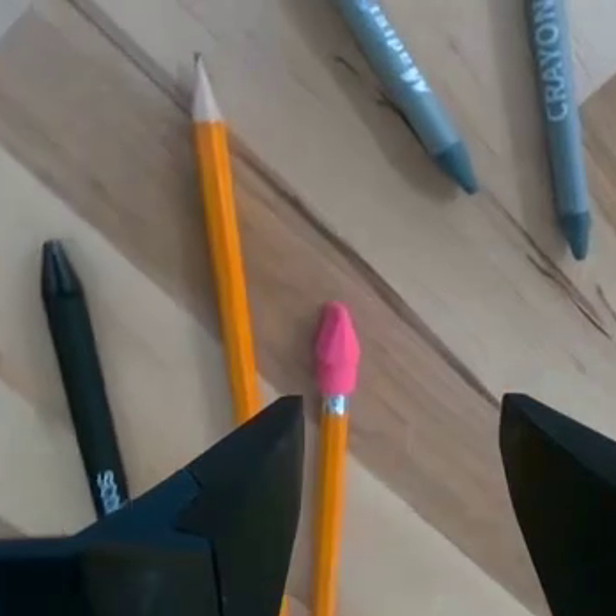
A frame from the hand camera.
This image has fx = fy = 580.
- Is the loose pencils @ (227,231) located at the right of the gripper, in this picture?
[A] No
[B] Yes
- [A]
- How far in front of the end effector tip, along its axis, is the loose pencils @ (227,231)?
[A] 2.4 cm
[B] 1.3 cm
[C] 4.4 cm
- [C]
- Check the wrist cam and decide if the hand goes up or down to aim at the loose pencils @ (227,231).
[A] down
[B] up
- [B]
